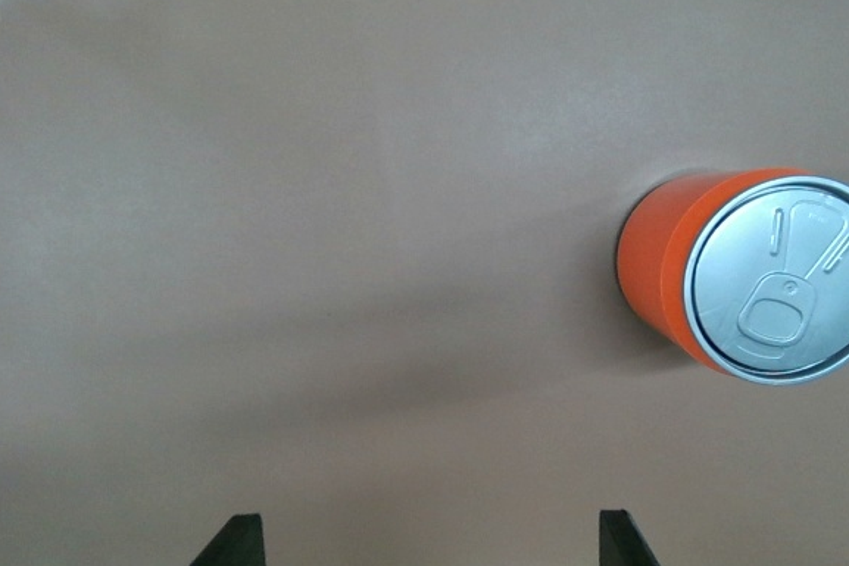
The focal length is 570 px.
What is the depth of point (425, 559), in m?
0.734
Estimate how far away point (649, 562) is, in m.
0.121
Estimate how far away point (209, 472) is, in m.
0.720
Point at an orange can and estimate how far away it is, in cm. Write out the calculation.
Position in the image: (762, 269)
Endpoints: (757, 169), (757, 381)
Size in pixels = 381 - 169 = 212 px
Physical size ≈ 17.0 cm
Depth = focal length × physical size / size in pixels = 570 × 17.0 / 212 = 45.7 cm
